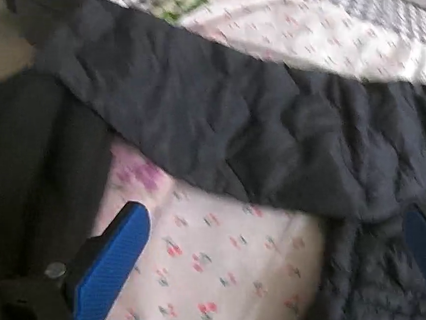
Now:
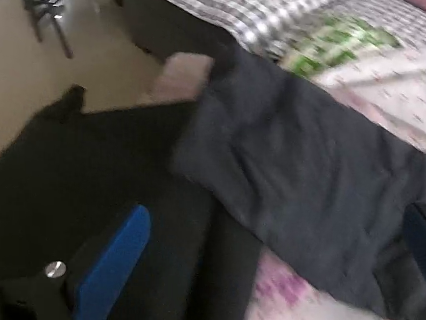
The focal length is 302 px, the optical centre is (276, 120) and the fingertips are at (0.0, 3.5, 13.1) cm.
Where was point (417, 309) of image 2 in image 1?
[275, 189]
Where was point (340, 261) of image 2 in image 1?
[189, 150]
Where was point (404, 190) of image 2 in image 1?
[244, 89]
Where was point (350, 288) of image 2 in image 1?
[204, 175]
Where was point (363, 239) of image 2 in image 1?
[209, 131]
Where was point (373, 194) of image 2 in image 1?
[210, 92]
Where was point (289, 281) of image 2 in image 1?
[144, 168]
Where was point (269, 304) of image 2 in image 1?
[130, 189]
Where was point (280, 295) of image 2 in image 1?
[138, 180]
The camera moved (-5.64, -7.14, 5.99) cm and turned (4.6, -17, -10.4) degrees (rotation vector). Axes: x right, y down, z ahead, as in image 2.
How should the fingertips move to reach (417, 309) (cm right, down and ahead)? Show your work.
Match in image 1: (275, 189)
Lens distortion: too large to triangulate
Estimated depth ≈ 20.6 cm
Right of the camera ≈ 12.6 cm
Down from the camera ≈ 16.8 cm
From the fingertips = (right, down, depth) − fingertips = (12.6, 16.8, 20.6) − (0.0, 3.5, 13.1) = (12.6, 13.3, 7.5) cm
Between the fingers? no
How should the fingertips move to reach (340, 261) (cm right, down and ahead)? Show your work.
Match in image 1: (189, 150)
Lens distortion: too large to triangulate
Estimated depth ≈ 21.6 cm
Right of the camera ≈ 5.1 cm
Down from the camera ≈ 11.2 cm
From the fingertips = (right, down, depth) − fingertips = (5.1, 11.2, 21.6) − (0.0, 3.5, 13.1) = (5.1, 7.7, 8.5) cm
Between the fingers? no
